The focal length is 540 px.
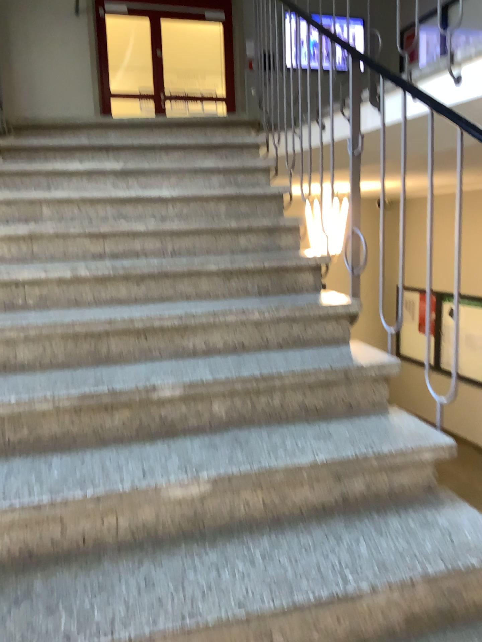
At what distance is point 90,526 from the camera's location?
4.45ft

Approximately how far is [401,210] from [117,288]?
114 centimetres

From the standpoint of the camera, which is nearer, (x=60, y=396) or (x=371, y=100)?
(x=60, y=396)

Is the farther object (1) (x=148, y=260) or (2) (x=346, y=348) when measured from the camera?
(1) (x=148, y=260)

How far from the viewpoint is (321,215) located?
7.64 ft

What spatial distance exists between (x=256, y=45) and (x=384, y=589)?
3413 millimetres

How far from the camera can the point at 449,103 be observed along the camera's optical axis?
244 centimetres

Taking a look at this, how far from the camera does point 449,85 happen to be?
8.00ft

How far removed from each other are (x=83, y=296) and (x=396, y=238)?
4.05 ft

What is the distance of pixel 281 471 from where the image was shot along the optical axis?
1.46 metres

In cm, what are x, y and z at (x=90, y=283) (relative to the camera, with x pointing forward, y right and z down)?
(217, -60, -12)

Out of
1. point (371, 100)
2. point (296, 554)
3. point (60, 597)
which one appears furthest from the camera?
point (371, 100)

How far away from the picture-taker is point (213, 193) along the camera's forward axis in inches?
111

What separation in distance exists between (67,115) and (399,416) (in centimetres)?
291

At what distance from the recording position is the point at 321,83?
3139 millimetres

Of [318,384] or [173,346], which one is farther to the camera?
[173,346]

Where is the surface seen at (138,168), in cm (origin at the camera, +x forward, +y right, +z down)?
(301, -57, -82)

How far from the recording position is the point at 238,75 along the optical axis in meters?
3.83

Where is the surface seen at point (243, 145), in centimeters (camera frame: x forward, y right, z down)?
(328, 2, -103)

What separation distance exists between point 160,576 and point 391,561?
0.53 meters

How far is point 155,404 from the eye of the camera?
5.41 feet

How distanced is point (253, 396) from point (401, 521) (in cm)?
57

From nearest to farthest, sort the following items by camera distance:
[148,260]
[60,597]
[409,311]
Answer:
[60,597], [409,311], [148,260]
